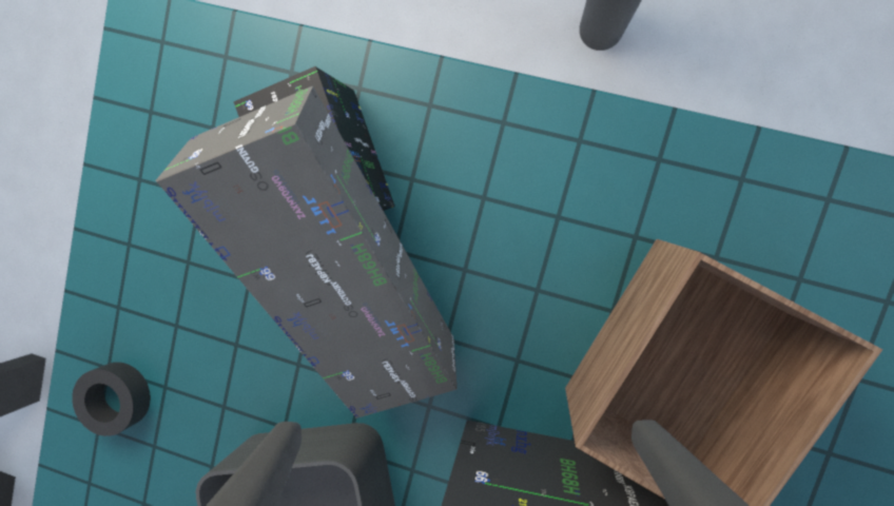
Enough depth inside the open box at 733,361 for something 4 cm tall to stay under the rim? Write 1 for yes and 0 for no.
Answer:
1
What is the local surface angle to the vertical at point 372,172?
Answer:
0°.
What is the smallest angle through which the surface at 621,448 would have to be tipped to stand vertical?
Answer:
0°.
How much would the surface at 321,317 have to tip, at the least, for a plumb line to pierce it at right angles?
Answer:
33°.
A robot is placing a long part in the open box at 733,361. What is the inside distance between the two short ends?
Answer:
12 cm.
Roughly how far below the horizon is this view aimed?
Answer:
79°.
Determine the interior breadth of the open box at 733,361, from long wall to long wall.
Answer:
9 cm.
